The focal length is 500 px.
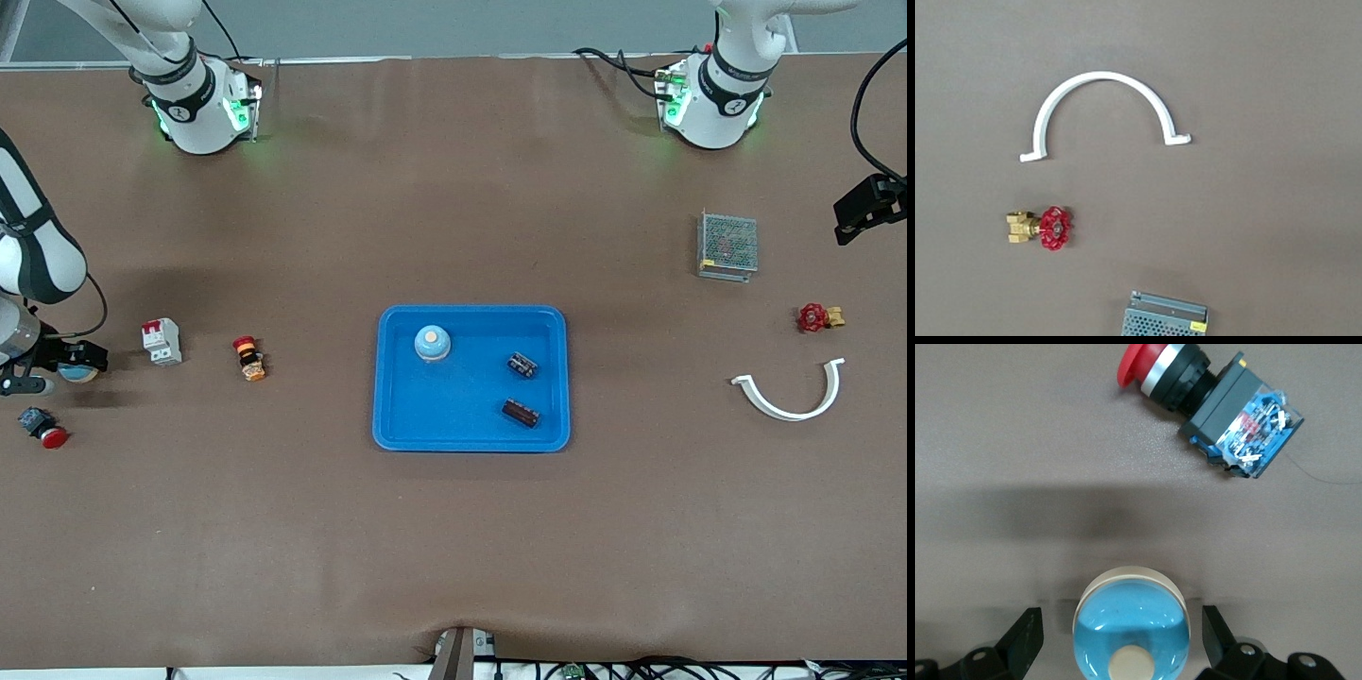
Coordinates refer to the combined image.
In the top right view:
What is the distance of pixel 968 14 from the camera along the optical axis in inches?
24.09

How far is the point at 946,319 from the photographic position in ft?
2.206

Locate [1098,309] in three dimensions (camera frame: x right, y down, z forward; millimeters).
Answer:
(-50, 179, 639)

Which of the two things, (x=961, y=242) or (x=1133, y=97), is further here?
(x=961, y=242)

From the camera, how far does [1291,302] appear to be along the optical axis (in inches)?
23.55

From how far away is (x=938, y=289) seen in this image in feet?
2.191

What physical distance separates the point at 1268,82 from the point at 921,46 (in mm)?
408

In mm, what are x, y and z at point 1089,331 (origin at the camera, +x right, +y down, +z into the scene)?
(-62, 209, 645)

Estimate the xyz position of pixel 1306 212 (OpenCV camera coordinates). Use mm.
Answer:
(200, 52, 581)

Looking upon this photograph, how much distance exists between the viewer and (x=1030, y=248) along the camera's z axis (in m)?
0.641

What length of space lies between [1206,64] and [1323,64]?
0.133m

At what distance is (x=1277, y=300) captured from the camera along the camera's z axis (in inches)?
23.64

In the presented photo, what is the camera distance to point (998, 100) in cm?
62.1

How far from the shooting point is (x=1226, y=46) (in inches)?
22.45

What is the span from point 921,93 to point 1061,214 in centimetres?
22.2

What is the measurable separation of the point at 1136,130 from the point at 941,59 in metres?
0.245

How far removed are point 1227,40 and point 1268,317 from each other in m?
0.337

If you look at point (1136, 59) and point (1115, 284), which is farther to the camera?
point (1115, 284)

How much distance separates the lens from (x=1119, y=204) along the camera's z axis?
0.616m

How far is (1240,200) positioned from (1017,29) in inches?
12.91

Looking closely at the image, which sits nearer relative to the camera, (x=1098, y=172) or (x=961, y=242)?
(x=1098, y=172)
